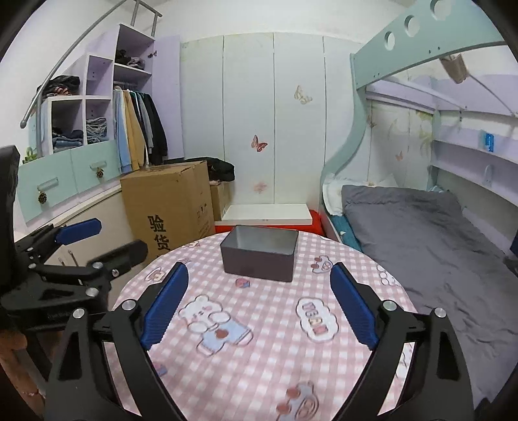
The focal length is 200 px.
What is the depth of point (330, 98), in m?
1.277
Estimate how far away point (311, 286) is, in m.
0.349
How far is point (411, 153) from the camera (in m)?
1.322
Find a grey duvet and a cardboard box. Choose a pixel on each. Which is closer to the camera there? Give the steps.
Grey duvet: at (418, 234), depth ≈ 79.5 cm
Cardboard box: at (220, 192), depth ≈ 135.2 cm
Comparison: 79.5 < 135.2
Closer to the camera: grey duvet
